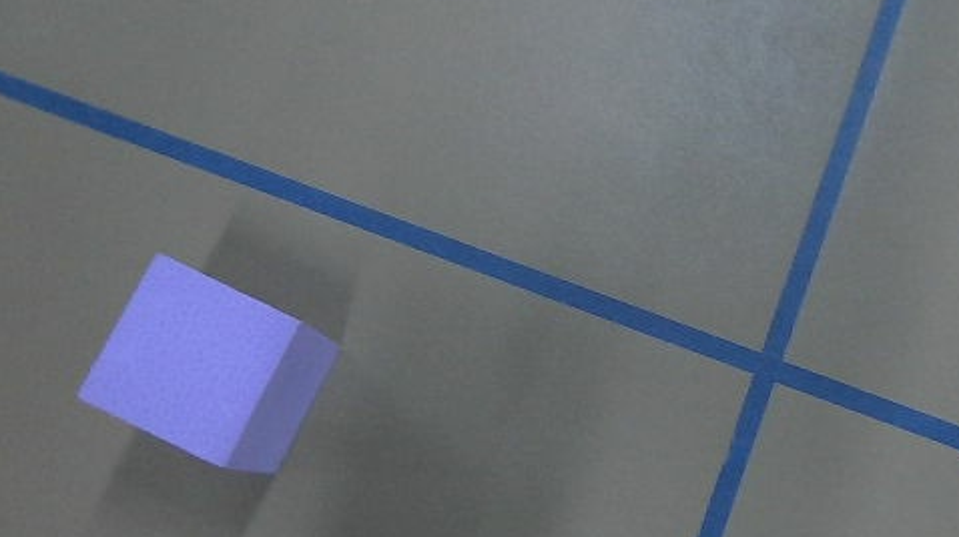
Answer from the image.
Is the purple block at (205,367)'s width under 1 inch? no
